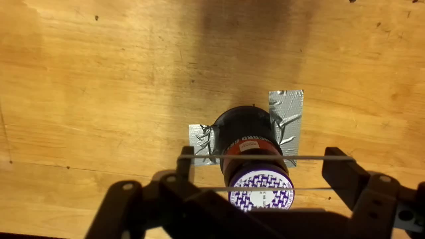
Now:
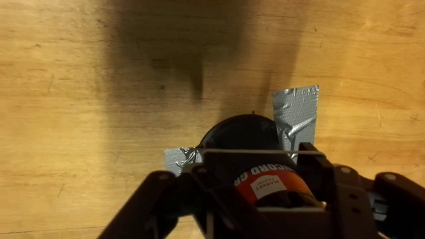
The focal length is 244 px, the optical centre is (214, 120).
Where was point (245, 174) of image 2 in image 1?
[237, 140]
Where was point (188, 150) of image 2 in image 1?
[205, 127]
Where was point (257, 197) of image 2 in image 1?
[241, 150]
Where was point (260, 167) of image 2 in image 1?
[248, 137]
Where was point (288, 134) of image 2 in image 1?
[279, 124]
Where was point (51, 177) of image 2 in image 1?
[115, 133]
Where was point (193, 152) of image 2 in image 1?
[208, 129]
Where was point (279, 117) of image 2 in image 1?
[273, 110]
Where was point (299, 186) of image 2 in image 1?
[269, 148]
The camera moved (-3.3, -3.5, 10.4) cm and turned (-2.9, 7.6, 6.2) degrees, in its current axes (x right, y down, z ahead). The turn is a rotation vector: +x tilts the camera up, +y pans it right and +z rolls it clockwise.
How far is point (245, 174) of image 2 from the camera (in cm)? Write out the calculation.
Match in image 1: (237, 140)
Lens distortion: small
Without the rotation = (237, 140) rotated by (2.9, -7.6, -6.2) degrees = (206, 127)
Shift in y = 127 − 174 = -47 px
Pixels from centre = 127 − 120 = 7 px
Depth = (focal length × move down − pixels from centre × move ahead) / shift = (244 × (-3.5) − 7 × 10.4) / (-47) = (-854 − 72.8) / (-47) = -926.8 / (-47) = 19.7 cm
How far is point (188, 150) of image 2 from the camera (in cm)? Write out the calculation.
Match in image 1: (205, 127)
Lens distortion: small
Without the rotation = (205, 127) rotated by (2.9, -7.6, -6.2) degrees = (172, 117)
Shift in y = 117 − 150 = -33 px
Pixels from centre = 117 − 120 = -3 px
Depth = (focal length × move down − pixels from centre × move ahead) / shift = (244 × (-3.5) − (-3) × 10.4) / (-33) = (-854 − (-31.2)) / (-33) = -822.8 / (-33) = 24.9 cm
